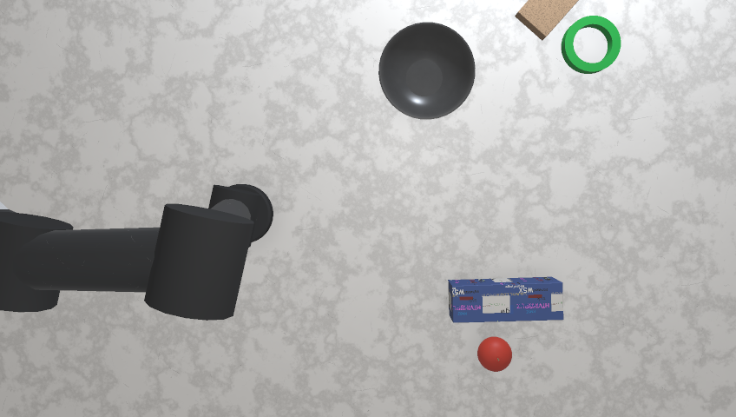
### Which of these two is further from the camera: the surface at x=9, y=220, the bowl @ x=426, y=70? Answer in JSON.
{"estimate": "bowl @ x=426, y=70"}

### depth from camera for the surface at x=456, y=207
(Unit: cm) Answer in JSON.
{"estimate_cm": 117.4}

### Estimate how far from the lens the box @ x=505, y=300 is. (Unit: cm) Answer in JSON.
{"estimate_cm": 110.4}

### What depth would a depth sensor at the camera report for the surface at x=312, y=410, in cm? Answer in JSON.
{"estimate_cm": 119.8}

